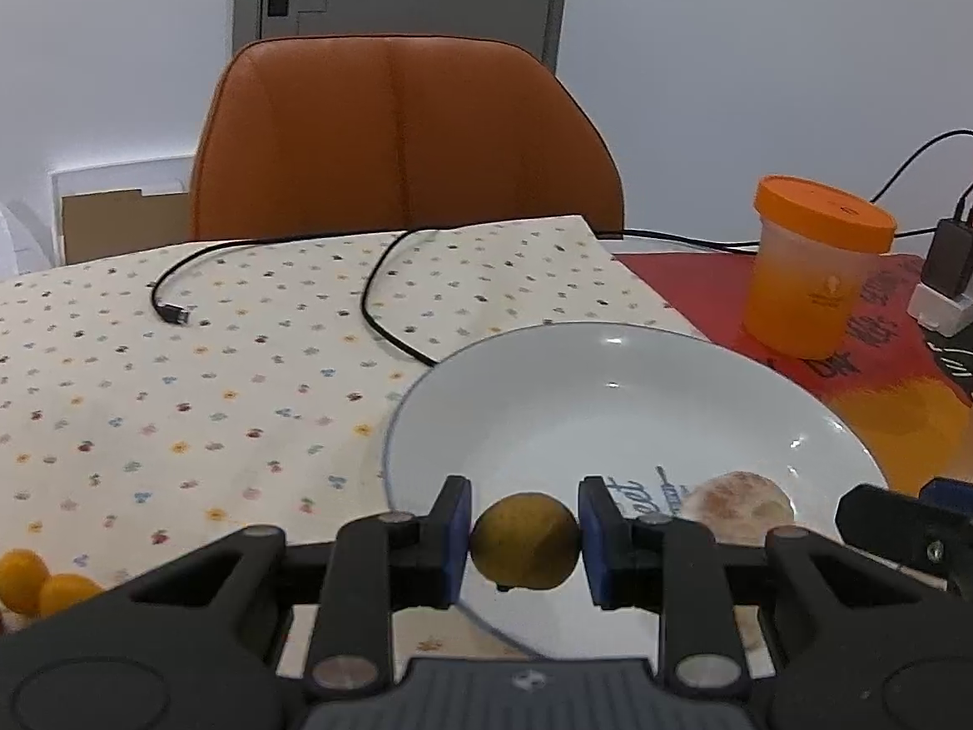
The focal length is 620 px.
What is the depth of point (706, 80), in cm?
109.6
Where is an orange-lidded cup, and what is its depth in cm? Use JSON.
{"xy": [823, 237], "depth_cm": 34.9}
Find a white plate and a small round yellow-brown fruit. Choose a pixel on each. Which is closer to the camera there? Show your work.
White plate: pixel (657, 414), depth ≈ 30.0 cm
Small round yellow-brown fruit: pixel (527, 538), depth ≈ 12.8 cm
Comparison: 12.8 < 30.0
Closer to the camera: small round yellow-brown fruit
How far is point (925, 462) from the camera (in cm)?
31.1
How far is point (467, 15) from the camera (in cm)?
147.3
